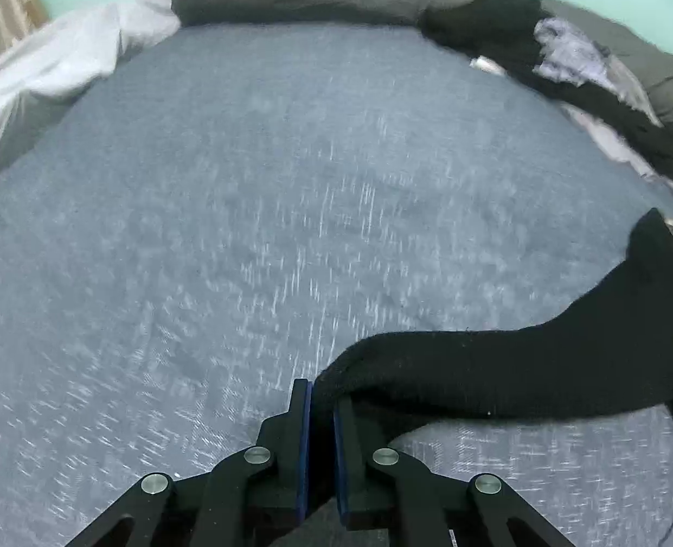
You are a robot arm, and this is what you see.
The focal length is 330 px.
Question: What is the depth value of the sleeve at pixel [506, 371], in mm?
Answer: Around 180 mm.

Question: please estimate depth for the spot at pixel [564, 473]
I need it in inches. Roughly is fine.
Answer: That's 6 in.

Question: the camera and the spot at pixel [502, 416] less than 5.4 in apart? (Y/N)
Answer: N

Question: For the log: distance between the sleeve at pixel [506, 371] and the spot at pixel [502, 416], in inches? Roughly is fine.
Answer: It comes to 1 in.

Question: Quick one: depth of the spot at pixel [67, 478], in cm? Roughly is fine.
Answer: About 13 cm.

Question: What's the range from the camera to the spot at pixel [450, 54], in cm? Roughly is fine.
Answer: About 50 cm from the camera.

